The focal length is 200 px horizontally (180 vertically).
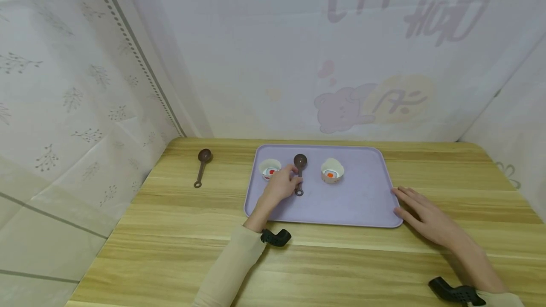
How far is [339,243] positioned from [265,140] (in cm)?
38.8

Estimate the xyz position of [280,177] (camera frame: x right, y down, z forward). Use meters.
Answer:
(0.004, 0.062, 0.465)

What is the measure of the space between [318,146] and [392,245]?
33.6 centimetres

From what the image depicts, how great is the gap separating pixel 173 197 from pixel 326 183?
0.418 m

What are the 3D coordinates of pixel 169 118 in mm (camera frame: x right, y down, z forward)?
(-337, -118, 614)

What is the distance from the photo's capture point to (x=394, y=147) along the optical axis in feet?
2.020

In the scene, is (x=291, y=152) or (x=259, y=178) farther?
(x=291, y=152)

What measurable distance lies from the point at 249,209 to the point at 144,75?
44.8 centimetres

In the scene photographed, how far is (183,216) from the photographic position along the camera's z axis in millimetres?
495

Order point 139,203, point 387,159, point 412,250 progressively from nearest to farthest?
point 412,250, point 139,203, point 387,159

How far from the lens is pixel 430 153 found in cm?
59.5

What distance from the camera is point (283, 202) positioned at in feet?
1.692

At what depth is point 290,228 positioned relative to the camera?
1.536 ft

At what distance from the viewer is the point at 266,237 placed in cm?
40.5

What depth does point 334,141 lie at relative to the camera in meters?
0.620

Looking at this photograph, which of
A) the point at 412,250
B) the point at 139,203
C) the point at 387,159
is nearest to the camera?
the point at 412,250

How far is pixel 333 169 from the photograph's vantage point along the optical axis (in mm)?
543

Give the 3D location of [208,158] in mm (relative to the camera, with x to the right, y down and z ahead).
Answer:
(-218, 18, 614)

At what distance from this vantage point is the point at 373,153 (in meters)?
0.595

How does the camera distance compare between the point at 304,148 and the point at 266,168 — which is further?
the point at 304,148

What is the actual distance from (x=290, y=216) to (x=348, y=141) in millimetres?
315

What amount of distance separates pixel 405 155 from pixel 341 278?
1.383ft

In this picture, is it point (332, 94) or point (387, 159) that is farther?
point (387, 159)
